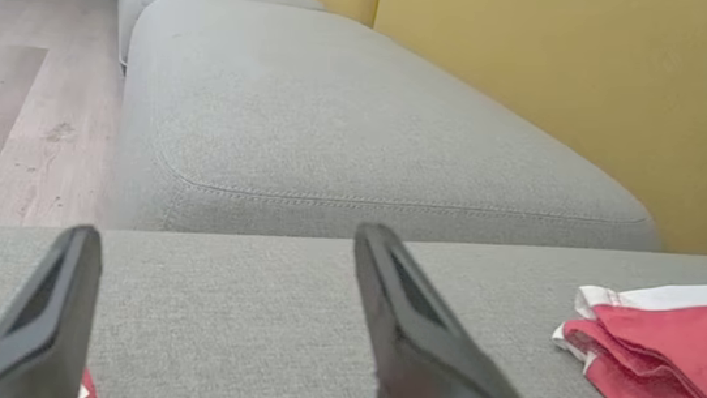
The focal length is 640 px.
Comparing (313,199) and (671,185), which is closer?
(313,199)

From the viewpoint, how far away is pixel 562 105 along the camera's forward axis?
0.987m

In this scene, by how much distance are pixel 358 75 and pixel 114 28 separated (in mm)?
1986

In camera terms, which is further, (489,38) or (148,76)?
(489,38)

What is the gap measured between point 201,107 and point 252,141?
4.22 inches

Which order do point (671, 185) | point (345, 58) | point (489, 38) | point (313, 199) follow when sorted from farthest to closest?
point (489, 38), point (345, 58), point (671, 185), point (313, 199)

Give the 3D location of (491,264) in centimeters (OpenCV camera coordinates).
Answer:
(8.7, 4.2, 43.9)

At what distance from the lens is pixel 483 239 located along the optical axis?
0.653m

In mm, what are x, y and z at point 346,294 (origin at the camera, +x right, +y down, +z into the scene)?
(-4, 52, 357)

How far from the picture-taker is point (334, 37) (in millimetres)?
1191

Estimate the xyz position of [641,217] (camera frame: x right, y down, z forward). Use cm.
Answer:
(30.2, 1.9, 75.1)

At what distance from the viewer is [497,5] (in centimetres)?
117.2

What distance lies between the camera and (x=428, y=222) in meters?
0.631

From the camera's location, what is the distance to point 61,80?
5.868ft

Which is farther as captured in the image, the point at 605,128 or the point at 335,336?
the point at 605,128

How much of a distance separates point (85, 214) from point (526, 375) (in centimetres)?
96.0

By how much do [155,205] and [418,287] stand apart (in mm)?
517

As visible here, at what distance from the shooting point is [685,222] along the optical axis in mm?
799

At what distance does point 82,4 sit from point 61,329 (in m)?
3.246

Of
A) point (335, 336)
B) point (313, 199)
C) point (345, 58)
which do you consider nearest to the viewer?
point (335, 336)

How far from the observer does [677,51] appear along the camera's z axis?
32.55 inches

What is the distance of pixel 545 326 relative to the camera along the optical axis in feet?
1.203

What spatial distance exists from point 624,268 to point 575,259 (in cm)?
3.2
